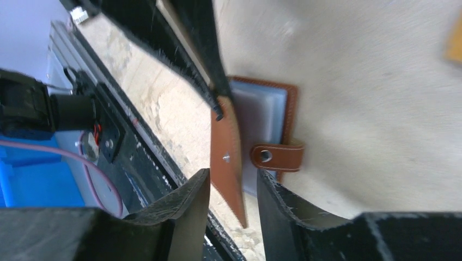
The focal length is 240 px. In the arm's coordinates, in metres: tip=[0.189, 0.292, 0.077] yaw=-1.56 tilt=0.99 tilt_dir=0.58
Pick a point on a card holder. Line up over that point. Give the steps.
Card holder: at (254, 144)
Spot straight below the gripper: (284, 162)
Error right in the image ≈ -0.013 m
Error up in the image ≈ 0.016 m
Image right, in the arm's axes = (cos(yaw), sin(yaw)) = (cos(-1.56), sin(-1.56)) = (0.011, -1.000)
Image up, in the arm's axes = (-sin(yaw), cos(yaw)) = (1.000, 0.011)
Move = error right · image right + error up · image up = -0.013 · (0.011, -1.000) + 0.016 · (1.000, 0.011) = (0.016, 0.013) m
New position = tip + move = (0.189, 0.292) + (0.016, 0.013) = (0.205, 0.305) m
Distance to move = √(0.016² + 0.013²) = 0.021 m
Lined up to begin with (within 0.02 m)? 0.021 ≥ 0.02, so no
